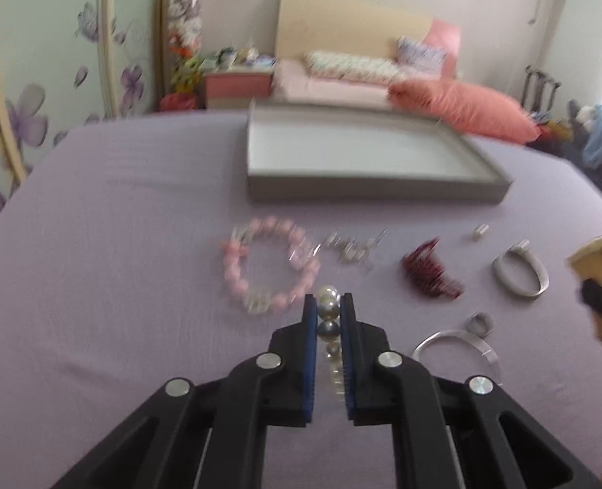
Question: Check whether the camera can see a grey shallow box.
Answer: Yes.

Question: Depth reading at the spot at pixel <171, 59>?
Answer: 169.0 centimetres.

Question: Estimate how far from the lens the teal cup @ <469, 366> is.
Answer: Teal cup not found.

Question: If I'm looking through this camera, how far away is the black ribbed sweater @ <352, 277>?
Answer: Not found.

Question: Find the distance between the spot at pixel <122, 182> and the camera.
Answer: 29.4 centimetres.

